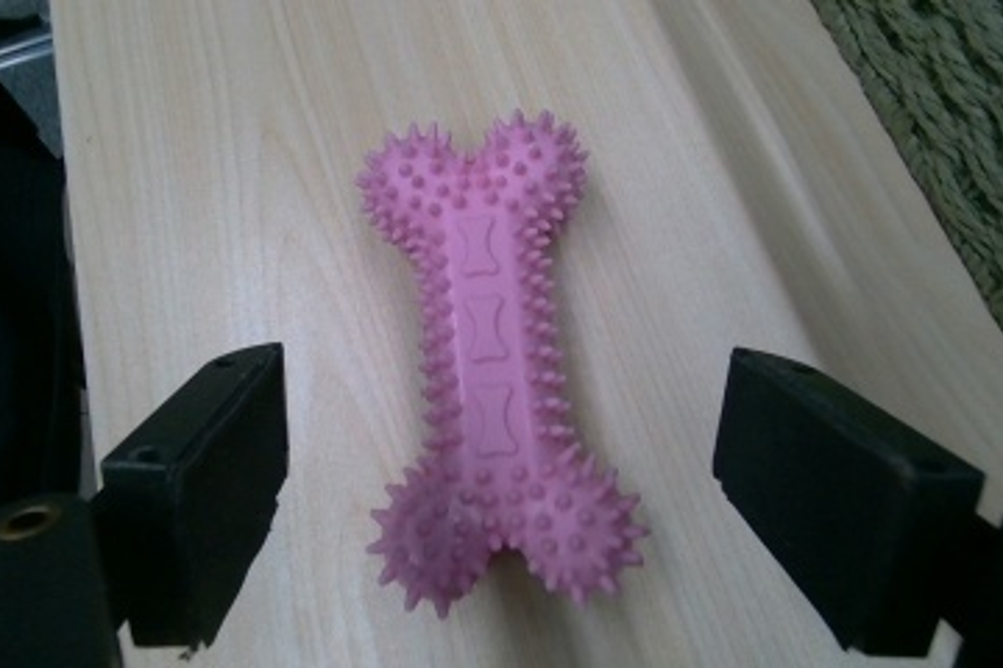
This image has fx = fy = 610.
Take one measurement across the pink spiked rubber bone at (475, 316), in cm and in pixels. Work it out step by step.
Real size ≈ 9.3 cm
Edges: (454, 154), (507, 546)
Size in the image = √((507 − 454)² + (546 − 154)²) = 396 px
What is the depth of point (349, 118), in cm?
19.0
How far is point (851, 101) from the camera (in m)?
0.171
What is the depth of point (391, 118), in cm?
18.8
